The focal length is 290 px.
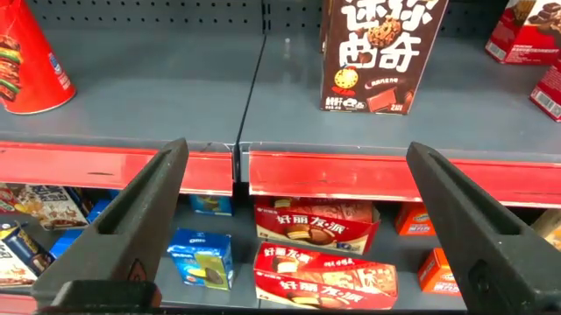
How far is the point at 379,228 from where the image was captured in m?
0.680

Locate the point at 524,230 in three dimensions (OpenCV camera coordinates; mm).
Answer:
(66, 20, 77)

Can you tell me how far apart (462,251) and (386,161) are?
0.175m

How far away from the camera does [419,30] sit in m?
0.242

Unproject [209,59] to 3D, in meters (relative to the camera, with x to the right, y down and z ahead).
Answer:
(-0.099, -0.142, 0.414)

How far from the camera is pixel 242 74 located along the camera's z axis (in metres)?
0.375

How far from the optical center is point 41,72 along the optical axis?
0.964 ft

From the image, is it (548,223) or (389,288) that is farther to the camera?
(548,223)

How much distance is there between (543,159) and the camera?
247mm

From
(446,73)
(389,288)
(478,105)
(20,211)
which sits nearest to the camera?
(478,105)

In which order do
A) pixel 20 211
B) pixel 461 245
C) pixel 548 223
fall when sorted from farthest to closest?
pixel 20 211, pixel 548 223, pixel 461 245

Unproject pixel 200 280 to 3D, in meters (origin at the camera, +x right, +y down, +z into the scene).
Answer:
(-0.156, 0.247, 0.572)

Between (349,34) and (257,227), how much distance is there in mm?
485

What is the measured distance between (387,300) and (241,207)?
0.383 m

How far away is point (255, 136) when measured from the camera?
274 mm

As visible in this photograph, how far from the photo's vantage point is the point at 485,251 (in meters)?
0.077

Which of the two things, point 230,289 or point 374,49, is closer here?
point 374,49

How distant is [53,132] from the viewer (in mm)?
279

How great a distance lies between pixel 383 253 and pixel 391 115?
0.441 metres

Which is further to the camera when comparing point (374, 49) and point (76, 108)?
point (76, 108)

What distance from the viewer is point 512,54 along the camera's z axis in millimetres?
378

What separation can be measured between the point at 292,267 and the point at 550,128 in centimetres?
39.6

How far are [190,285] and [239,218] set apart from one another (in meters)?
0.181
